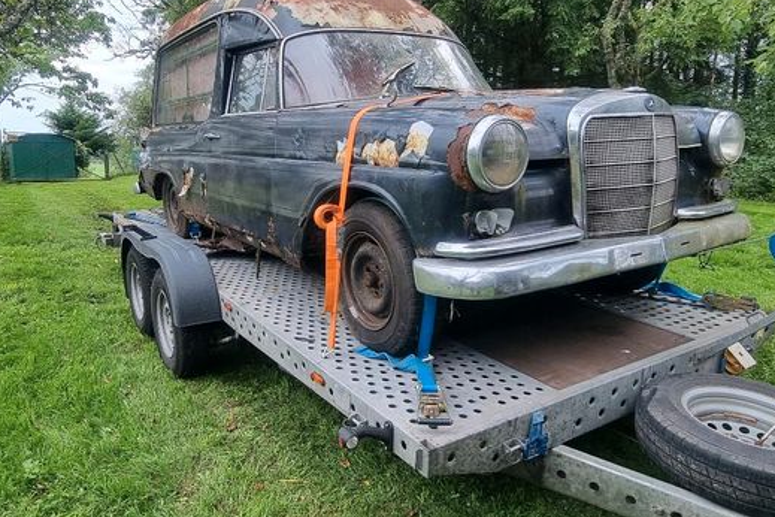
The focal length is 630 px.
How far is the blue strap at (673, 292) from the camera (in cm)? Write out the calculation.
Edge pixels: (643, 290), (703, 297)
Real size ≈ 37.0 cm
Size in pixels = √((703 − 643)² + (297 − 290)²) = 60 px
Distance from the camera = focal length × real size ÷ size in pixels = 630 × 37.0 ÷ 60 = 388.5 cm
